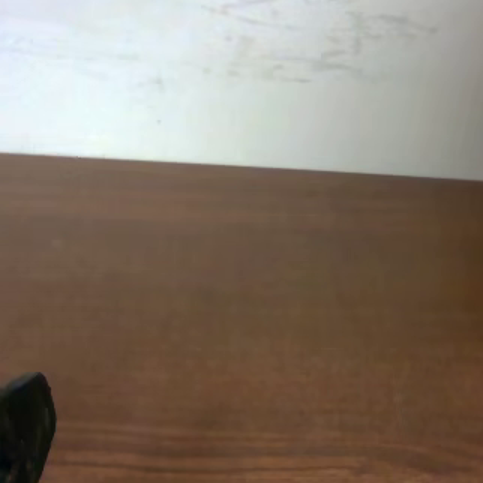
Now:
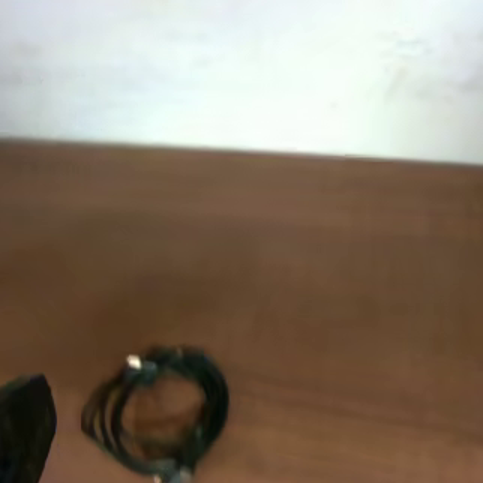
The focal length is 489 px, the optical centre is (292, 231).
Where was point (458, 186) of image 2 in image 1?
[320, 188]
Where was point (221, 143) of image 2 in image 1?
[11, 143]
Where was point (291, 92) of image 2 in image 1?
[109, 64]
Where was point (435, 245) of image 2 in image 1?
[300, 236]
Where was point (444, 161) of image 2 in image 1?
[301, 168]
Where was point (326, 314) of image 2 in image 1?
[142, 313]
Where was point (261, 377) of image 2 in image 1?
hidden
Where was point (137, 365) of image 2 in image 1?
out of view
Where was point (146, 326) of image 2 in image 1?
out of view
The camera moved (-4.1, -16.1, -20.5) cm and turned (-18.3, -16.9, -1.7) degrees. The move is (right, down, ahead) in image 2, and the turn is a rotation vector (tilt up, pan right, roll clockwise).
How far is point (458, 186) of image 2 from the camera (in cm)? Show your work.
Match in image 1: (320, 188)
Lens distortion: small
Without the rotation = (320, 188) rotated by (18.3, 16.9, 1.7) degrees = (487, 13)
Disparity in y = 13 - 186 = -173 px
Pixels from centre = 13 - 231 = -218 px
Depth = (focal length · move down - pixels from centre · move ahead) / disparity = (489 · (-16.1) - (-218) · (-20.5)) / (-173) = (-7872.9 - 4469) / (-173) = -12341.9 / (-173) = 71.3 cm
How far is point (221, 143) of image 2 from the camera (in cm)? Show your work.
Match in image 1: (11, 143)
Lens distortion: small
Without the rotation = (11, 143) rotated by (18.3, 16.9, 1.7) degrees = (165, -20)
Disparity in y = -20 - 143 = -163 px
Pixels from centre = -20 - 231 = -251 px
Depth = (focal length · move down - pixels from centre · move ahead) / disparity = (489 · (-16.1) - (-251) · (-20.5)) / (-163) = (-7872.9 - 5145.5) / (-163) = -13018.4 / (-163) = 79.9 cm
